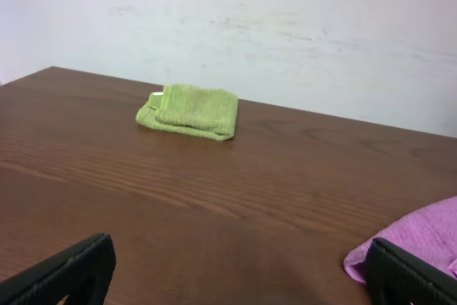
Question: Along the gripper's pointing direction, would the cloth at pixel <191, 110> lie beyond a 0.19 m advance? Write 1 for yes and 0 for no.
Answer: 1

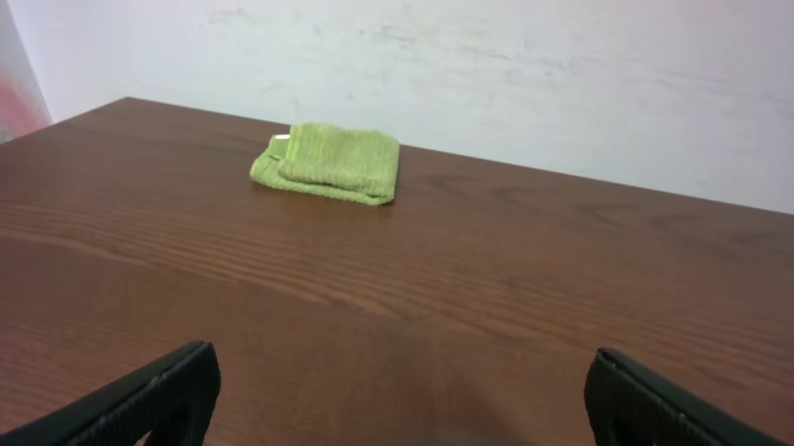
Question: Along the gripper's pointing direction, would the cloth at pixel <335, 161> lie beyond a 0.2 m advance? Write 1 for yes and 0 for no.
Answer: 1

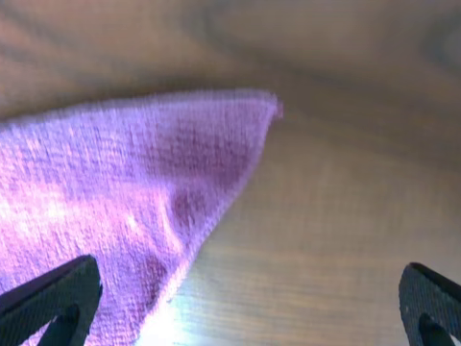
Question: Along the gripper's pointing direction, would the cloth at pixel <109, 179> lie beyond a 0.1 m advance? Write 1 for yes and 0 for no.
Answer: 0

